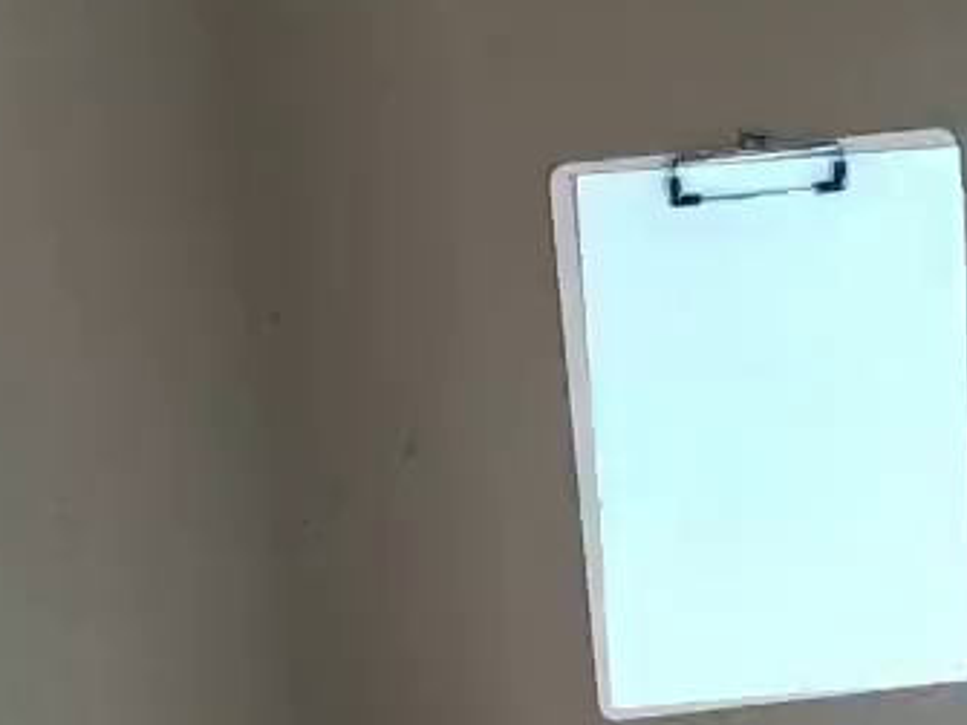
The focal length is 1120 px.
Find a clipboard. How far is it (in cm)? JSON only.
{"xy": [763, 293], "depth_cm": 60.3}
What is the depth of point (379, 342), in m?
0.607
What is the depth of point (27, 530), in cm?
61.4
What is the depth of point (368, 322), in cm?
60.6
